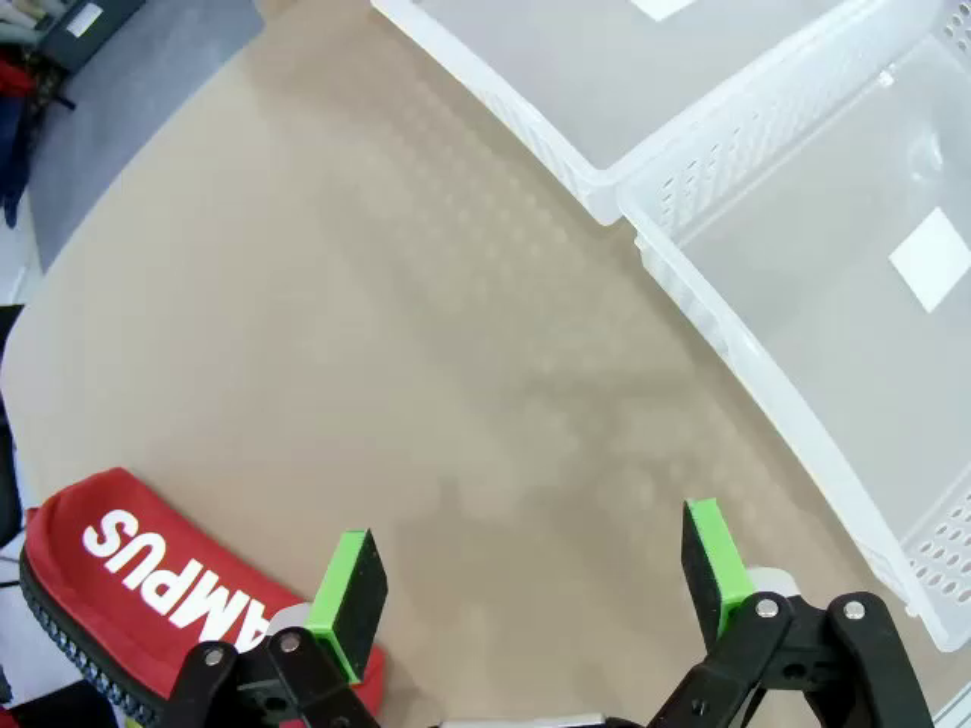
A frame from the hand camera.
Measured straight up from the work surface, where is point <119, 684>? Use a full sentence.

Relative to the work surface, the height of point <119, 684> is 10.6 cm.

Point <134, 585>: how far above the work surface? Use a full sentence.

Point <134, 585> is 5.3 cm above the work surface.

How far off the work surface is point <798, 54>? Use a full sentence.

Measured up from the work surface, point <798, 54> is at 7.5 cm.

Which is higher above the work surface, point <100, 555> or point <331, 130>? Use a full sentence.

Of point <100, 555> and point <331, 130>, point <100, 555> is higher.

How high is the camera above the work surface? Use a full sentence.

The camera is 24.6 cm above the work surface.

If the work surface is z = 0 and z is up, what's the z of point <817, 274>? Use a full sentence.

Relative to the work surface, the height of point <817, 274> is 0.0 cm.

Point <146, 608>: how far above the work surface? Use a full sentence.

Point <146, 608> is 5.8 cm above the work surface.

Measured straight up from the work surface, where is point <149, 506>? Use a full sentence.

Point <149, 506> is 1.7 cm above the work surface.

